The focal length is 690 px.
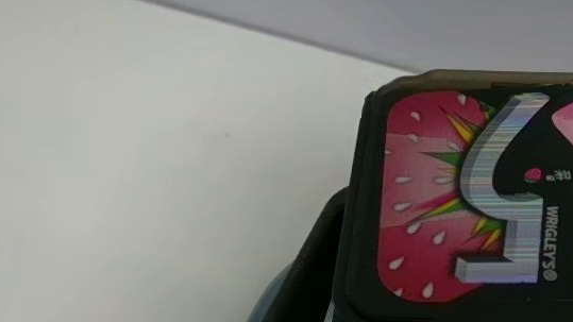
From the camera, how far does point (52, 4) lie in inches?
13.82

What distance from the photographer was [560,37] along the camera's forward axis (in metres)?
0.239

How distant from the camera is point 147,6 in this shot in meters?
0.340

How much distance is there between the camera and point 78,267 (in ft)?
0.892

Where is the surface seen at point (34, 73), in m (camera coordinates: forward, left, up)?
(0.328, 0.104, 0.036)

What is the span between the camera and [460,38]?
266 millimetres

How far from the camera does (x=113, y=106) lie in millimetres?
311

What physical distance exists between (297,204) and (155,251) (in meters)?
0.055

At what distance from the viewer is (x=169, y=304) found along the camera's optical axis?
0.841 feet

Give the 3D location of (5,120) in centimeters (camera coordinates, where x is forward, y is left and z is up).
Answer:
(31.6, 11.1, 1.5)

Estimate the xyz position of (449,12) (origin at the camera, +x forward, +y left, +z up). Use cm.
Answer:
(25.7, -6.1, 5.6)

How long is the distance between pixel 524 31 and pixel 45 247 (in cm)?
19.5

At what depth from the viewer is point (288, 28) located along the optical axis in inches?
12.31

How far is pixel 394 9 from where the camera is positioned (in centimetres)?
27.1
